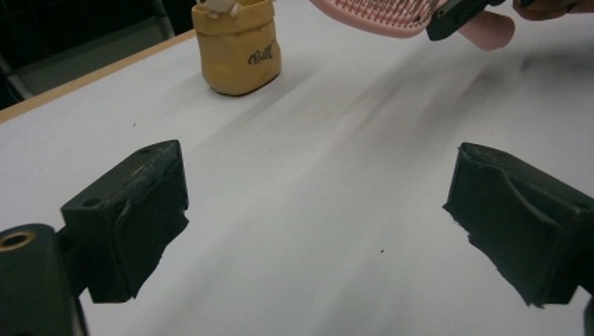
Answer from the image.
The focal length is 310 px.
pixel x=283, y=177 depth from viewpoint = 8.3 in
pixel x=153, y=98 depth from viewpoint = 12.7 in
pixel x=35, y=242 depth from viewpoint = 2.3 in
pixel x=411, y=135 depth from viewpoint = 9.1 in
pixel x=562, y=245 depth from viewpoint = 2.4 in
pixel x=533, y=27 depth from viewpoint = 14.1 in
